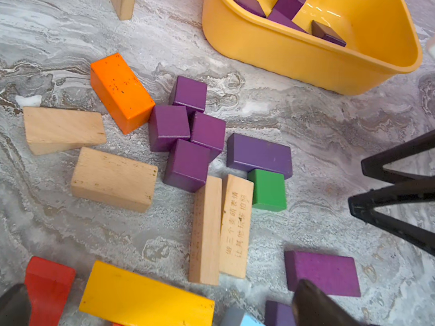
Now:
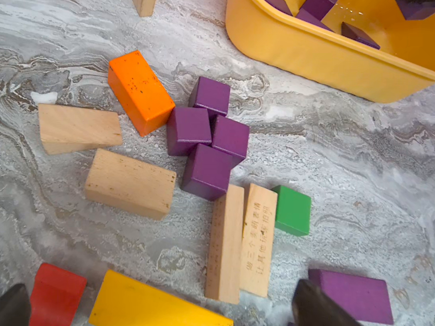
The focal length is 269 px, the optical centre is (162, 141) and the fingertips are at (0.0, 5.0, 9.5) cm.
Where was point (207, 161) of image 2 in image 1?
[187, 155]
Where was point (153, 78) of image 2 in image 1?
[134, 79]
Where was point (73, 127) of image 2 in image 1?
[58, 128]
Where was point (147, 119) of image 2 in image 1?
[129, 118]
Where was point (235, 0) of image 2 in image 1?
[209, 3]
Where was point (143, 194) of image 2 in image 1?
[127, 189]
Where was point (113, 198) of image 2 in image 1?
[98, 193]
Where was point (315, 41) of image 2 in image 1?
[285, 40]
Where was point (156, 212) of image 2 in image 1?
[140, 204]
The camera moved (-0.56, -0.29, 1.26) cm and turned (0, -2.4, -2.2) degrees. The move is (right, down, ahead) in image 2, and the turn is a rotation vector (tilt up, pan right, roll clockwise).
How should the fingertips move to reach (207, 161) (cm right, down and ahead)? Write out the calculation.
Match in image 1: (187, 155)
Lens distortion: small
Corrected for the turn = (187, 155) rotated by (0, 2.4, 2.2) degrees = (198, 156)
Shift in x = 198 - 207 = -9 px, too small to triangulate
Depth ~ 20.6 cm
Right of the camera = (x - centre x) * depth / focal length = (207 - 162) * 20.6 / 269 = 3.4 cm
Down from the camera = (y - centre y) * depth / focal length = (161 - 141) * 20.6 / 269 = 1.5 cm
From the fingertips = (right, down, depth) - fingertips = (3.4, 1.5, 20.6) - (0.0, 5.0, 9.5) = (3.4, -3.5, 11.1) cm
Between the fingers? no
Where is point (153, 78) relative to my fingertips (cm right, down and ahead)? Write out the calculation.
Match in image 1: (134, 79)
Lens distortion: small
Corrected for the turn = (134, 79) rotated by (0, 2.4, 2.2) degrees = (148, 78)
Shift in x = 148 - 153 = -5 px, too small to triangulate
Depth ~ 22.5 cm
Right of the camera ~ -0.7 cm
Down from the camera ~ -4.9 cm
From the fingertips = (right, down, depth) - fingertips = (-0.7, -4.9, 22.5) - (0.0, 5.0, 9.5) = (-0.7, -9.9, 13.0) cm
Between the fingers? no
